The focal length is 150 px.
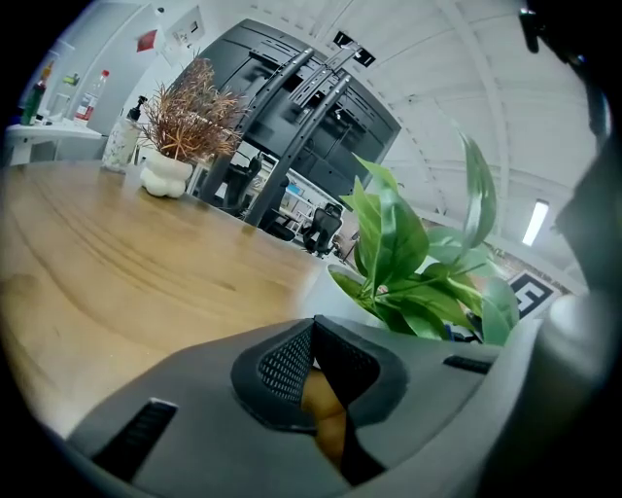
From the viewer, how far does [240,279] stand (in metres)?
0.18

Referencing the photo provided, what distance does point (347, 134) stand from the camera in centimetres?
63.8

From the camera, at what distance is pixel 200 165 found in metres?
1.52

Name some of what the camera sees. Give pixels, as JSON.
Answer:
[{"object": "pot", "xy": [334, 289]}]

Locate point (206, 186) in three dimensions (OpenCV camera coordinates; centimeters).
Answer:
(-39.9, -23.3, 46.0)

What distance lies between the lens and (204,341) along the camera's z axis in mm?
87

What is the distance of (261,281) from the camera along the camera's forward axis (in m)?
0.21

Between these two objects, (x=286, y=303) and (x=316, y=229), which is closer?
(x=286, y=303)

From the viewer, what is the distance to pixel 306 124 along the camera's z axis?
0.47 metres

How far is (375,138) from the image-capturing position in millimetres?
694

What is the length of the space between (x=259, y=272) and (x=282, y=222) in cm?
201.3

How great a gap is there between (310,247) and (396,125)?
206.1 centimetres

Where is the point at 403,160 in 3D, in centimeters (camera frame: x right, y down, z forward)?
(206.4, -199.1, 272.0)

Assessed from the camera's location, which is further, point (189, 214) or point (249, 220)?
point (249, 220)

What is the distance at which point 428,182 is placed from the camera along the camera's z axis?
8.452 ft

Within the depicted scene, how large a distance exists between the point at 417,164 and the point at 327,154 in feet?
9.30

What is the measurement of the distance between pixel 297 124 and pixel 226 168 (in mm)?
361
